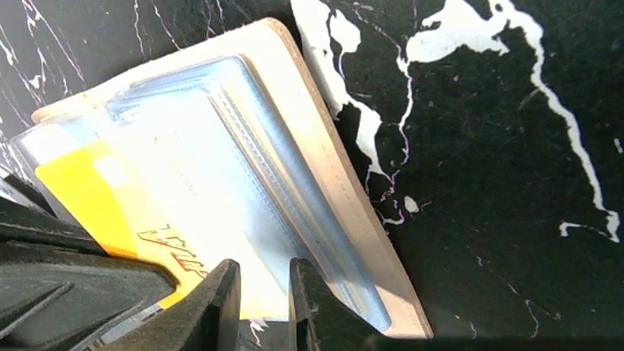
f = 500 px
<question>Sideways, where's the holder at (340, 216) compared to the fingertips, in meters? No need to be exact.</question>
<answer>0.02 to the right</answer>
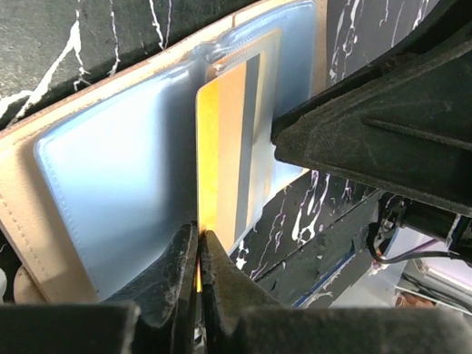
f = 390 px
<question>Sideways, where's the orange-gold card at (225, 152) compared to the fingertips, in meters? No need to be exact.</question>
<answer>0.01 to the right</answer>
